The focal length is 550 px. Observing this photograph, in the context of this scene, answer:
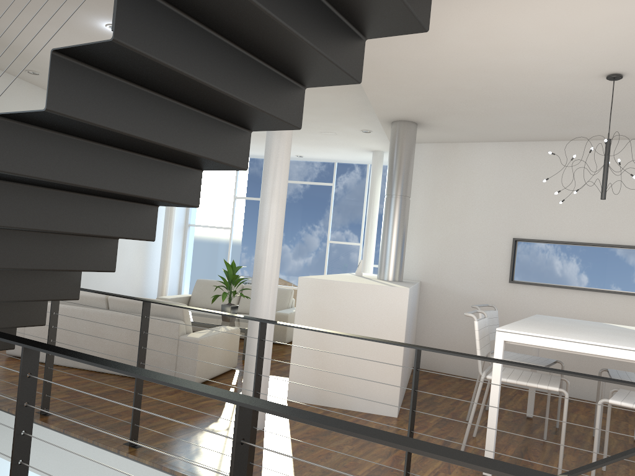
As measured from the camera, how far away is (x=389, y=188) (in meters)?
4.66

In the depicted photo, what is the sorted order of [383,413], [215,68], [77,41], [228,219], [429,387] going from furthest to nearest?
1. [228,219]
2. [429,387]
3. [77,41]
4. [383,413]
5. [215,68]

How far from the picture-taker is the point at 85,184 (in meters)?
1.91

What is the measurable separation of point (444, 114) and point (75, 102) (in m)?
3.31

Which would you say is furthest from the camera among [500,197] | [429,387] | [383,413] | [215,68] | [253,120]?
[500,197]

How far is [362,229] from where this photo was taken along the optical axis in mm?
8107

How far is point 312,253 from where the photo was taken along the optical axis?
8.30m

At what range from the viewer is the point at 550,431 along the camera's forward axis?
11.8 feet

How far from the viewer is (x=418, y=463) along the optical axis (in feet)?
9.14

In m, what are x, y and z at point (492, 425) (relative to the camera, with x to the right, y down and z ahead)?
(0.85, 0.84, 2.68)

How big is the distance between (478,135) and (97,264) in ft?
11.7

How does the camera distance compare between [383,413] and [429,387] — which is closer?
[383,413]

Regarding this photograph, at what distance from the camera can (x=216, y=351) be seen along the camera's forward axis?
411 cm

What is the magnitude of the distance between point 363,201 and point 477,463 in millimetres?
7395

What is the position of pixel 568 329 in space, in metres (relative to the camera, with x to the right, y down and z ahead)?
(1.37, 0.42, 2.99)

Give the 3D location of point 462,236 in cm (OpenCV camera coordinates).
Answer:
(137, -15, 520)

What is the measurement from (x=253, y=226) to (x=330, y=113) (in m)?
3.45

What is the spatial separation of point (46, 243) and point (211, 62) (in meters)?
1.18

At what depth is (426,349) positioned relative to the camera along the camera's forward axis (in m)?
1.95

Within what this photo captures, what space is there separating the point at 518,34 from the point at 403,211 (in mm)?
2041

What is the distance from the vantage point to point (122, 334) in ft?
13.0

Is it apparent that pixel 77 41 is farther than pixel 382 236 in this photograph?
No

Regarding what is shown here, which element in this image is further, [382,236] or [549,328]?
[382,236]
